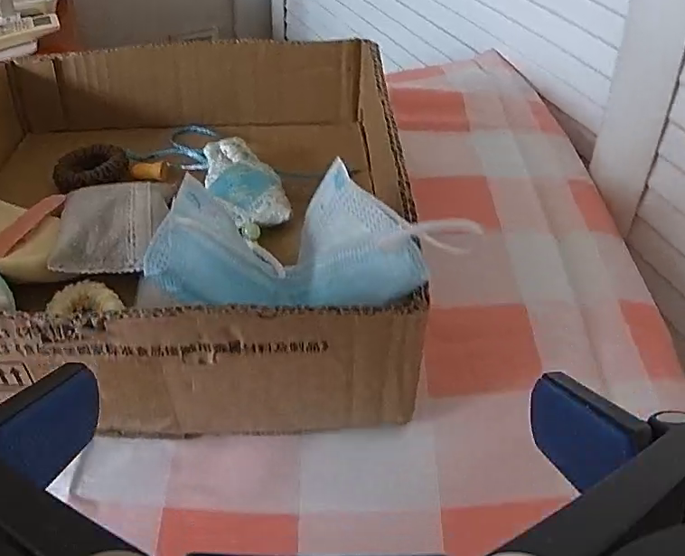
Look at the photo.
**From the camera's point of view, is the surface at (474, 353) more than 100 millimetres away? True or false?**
true

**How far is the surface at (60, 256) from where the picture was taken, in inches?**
11.9 inches

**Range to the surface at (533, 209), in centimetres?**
39.7 centimetres

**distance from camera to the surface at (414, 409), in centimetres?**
29.4 centimetres

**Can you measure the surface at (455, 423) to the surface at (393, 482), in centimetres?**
4.0 centimetres

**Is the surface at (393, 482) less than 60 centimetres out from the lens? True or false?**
true

